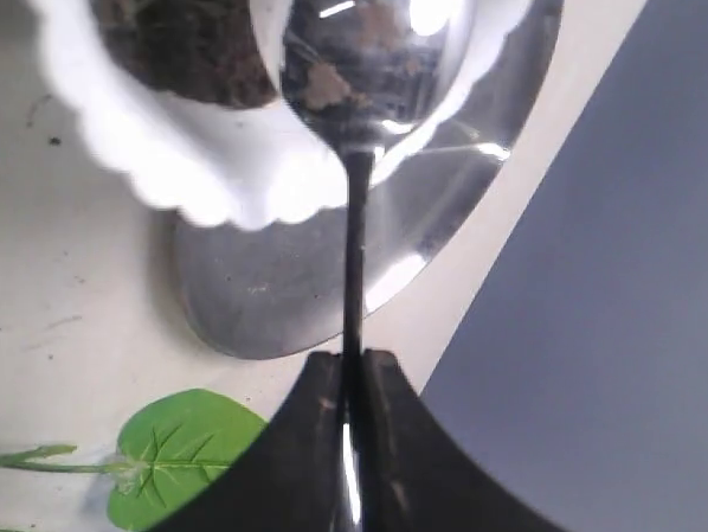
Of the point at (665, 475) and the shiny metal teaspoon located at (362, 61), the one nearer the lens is the shiny metal teaspoon located at (362, 61).
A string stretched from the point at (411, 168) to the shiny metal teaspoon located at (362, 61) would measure 246 millimeters.
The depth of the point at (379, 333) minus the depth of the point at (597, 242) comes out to -151 millimeters.
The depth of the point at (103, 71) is 96 millimeters.
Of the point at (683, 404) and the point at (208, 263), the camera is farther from the point at (683, 404).
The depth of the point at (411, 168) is 342 millimeters.
